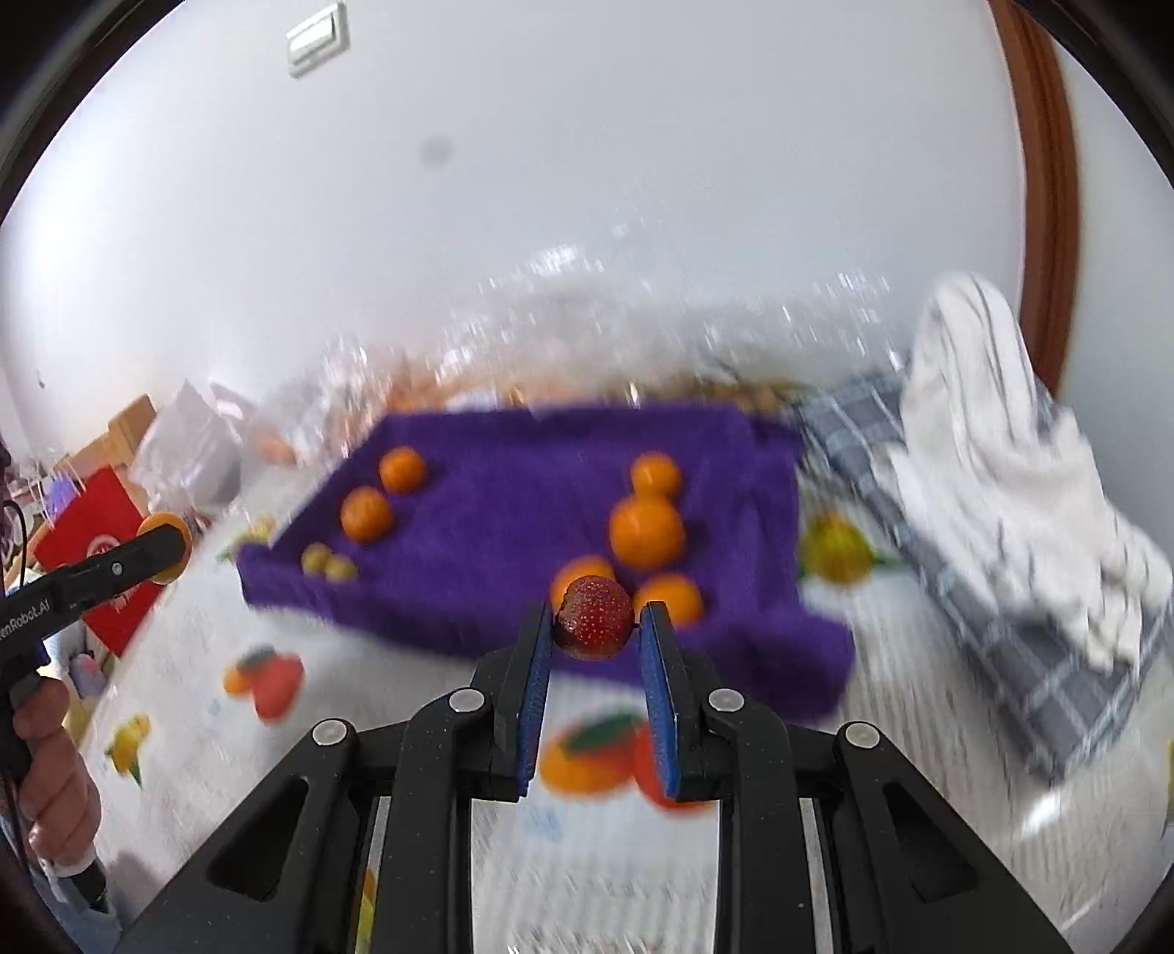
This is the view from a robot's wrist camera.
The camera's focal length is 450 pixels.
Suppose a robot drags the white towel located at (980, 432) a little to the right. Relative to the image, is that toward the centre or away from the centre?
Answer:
away from the centre
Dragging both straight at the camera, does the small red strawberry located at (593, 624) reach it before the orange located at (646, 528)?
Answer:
yes
